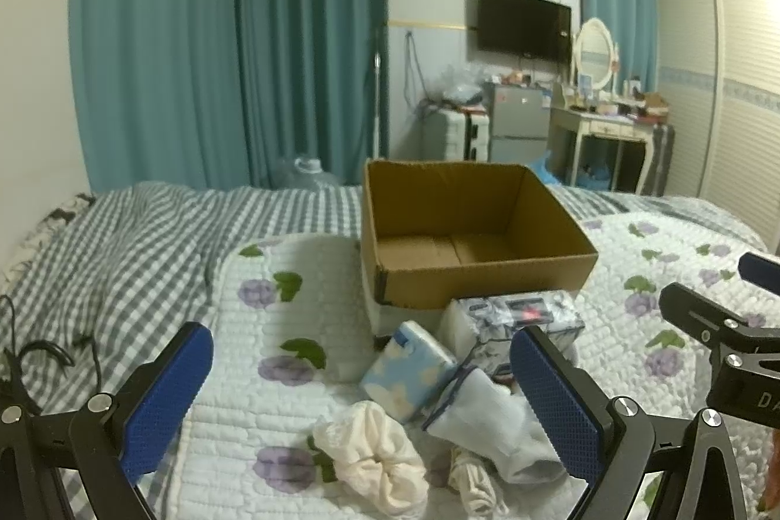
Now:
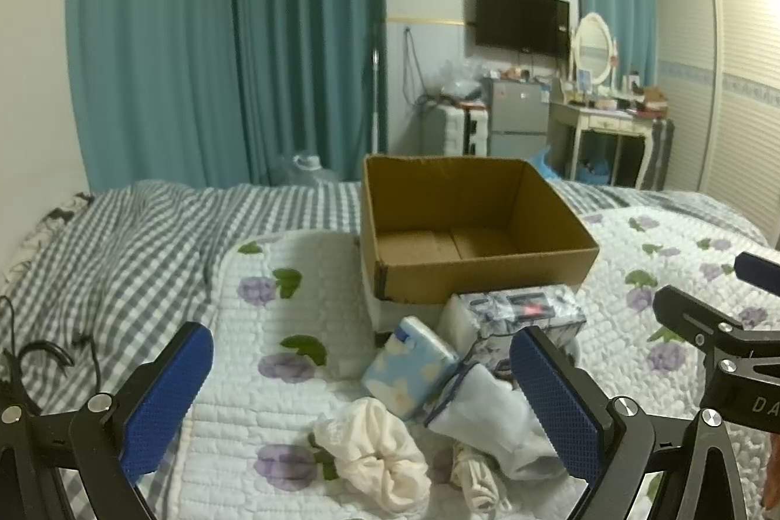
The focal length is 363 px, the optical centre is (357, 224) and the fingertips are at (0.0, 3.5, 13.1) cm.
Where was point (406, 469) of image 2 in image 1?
[404, 472]
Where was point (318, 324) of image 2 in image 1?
[318, 327]
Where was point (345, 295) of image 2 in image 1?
[344, 299]
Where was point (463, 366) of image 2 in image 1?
[462, 370]
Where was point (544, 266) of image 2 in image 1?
[543, 272]
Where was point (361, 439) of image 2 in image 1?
[360, 442]
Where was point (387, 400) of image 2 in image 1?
[386, 404]
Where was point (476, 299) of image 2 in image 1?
[475, 304]
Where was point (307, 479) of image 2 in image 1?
[305, 481]
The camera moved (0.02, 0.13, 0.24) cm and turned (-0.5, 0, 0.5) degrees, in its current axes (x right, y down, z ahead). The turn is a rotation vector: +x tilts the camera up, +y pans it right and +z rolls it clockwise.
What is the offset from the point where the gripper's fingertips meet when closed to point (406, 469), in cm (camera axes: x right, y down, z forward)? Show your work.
Match in image 1: (404, 472)
Lens distortion: too large to triangulate
Depth ≈ 19.5 cm
Right of the camera ≈ 3.2 cm
Down from the camera ≈ 15.8 cm
From the fingertips = (right, down, depth) − fingertips = (3.2, 15.8, 19.5) − (0.0, 3.5, 13.1) = (3.2, 12.3, 6.4) cm
Between the fingers? no
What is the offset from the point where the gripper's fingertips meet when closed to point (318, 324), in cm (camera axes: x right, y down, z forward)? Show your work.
Match in image 1: (318, 327)
Lens distortion: small
With the camera's turn undone = (318, 327) rotated by (0.5, 0, -0.5) degrees = (319, 324)
Parallax in x = 319 − 318 = 1 px, too small to triangulate
Depth ≈ 34.7 cm
Right of the camera ≈ -3.8 cm
Down from the camera ≈ 9.8 cm
From the fingertips = (right, down, depth) − fingertips = (-3.8, 9.8, 34.7) − (0.0, 3.5, 13.1) = (-3.8, 6.3, 21.6) cm
Between the fingers? no
